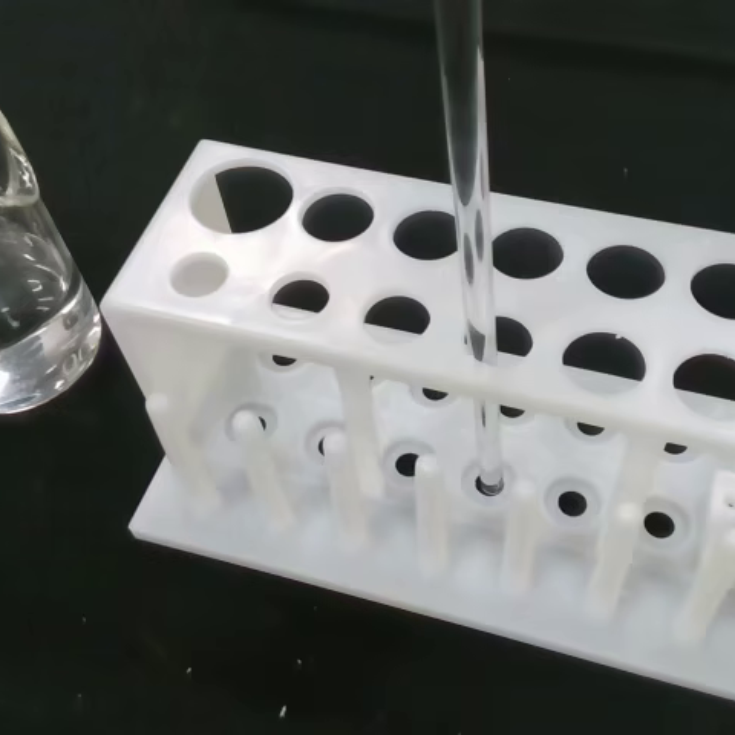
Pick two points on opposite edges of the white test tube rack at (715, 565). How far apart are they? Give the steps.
True size ≈ 13.1 cm
Edge pixels: (466, 623), (546, 203)
Size in pixels = √((546 − 466)² + (623 − 203)²) = 428 px
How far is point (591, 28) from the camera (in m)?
0.465
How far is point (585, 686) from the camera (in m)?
0.283
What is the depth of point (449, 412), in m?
0.333
